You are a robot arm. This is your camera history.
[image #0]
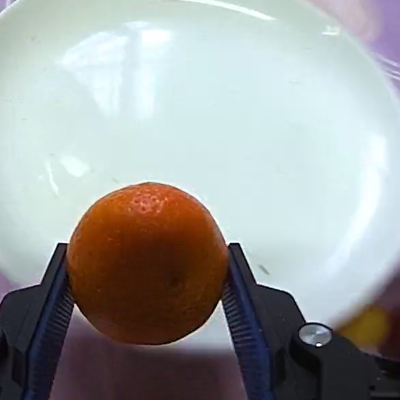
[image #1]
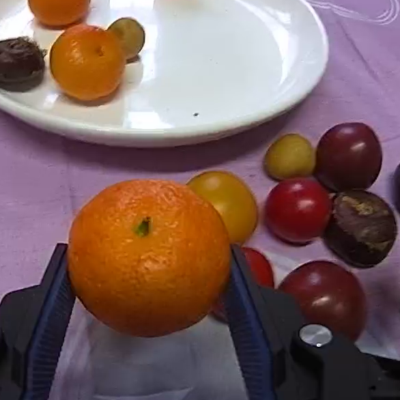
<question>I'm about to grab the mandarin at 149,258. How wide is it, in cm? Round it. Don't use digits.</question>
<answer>Four centimetres.</answer>
